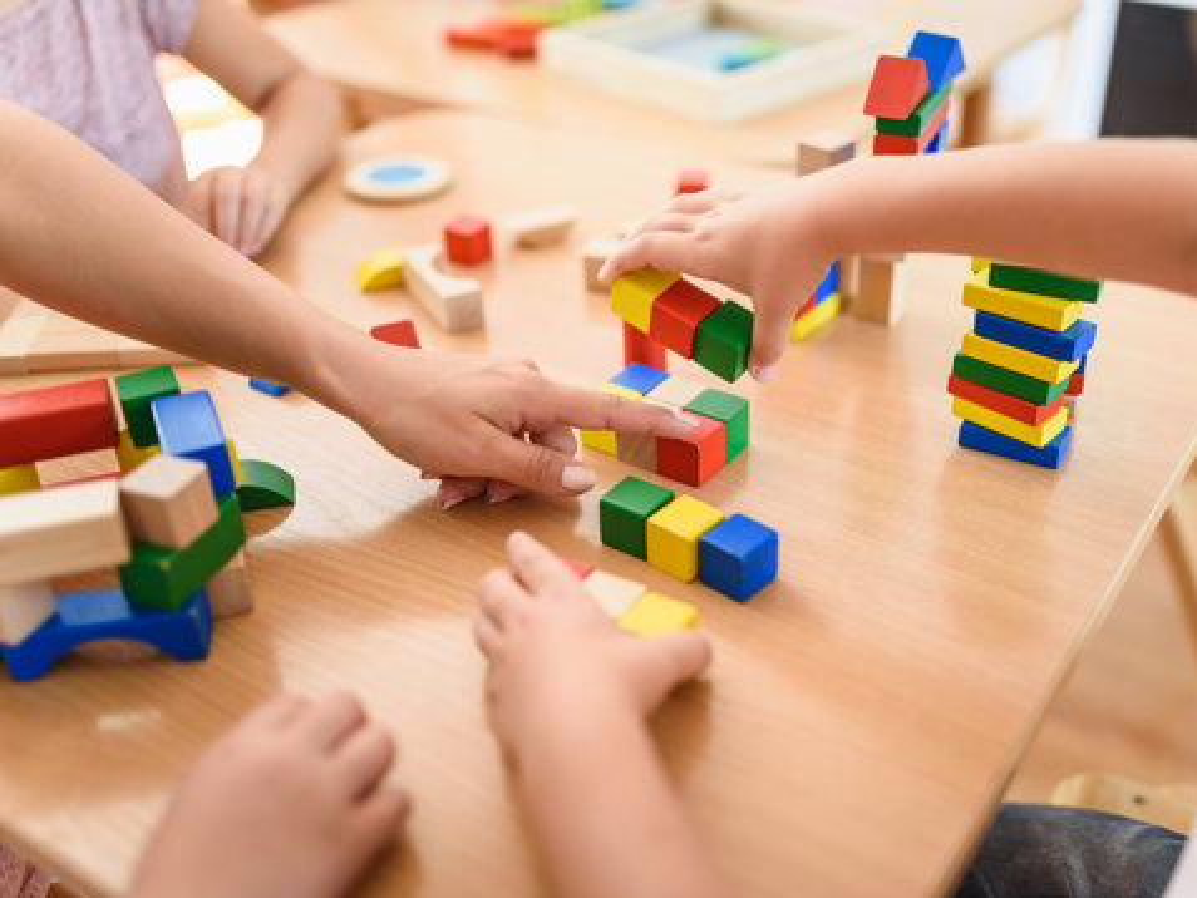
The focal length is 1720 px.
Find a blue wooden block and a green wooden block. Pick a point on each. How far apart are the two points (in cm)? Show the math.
Blue wooden block: pixel (1037, 337), depth ≈ 89.6 cm
Green wooden block: pixel (181, 565), depth ≈ 77.3 cm
Gap across the image ≈ 42.4 cm
Depth gap = 89.6 − 77.3 = 12.3 cm
Distance = √(gap across the image² + depth gap²) = √(42.4² + 12.3²) = 44.1 cm
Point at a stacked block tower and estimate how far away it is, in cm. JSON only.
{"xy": [1022, 362], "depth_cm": 90.1}
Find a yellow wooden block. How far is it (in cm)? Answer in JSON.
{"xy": [1020, 304], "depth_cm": 89.6}
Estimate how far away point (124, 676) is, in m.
0.786
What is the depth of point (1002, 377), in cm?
90.4
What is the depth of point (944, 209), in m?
0.867
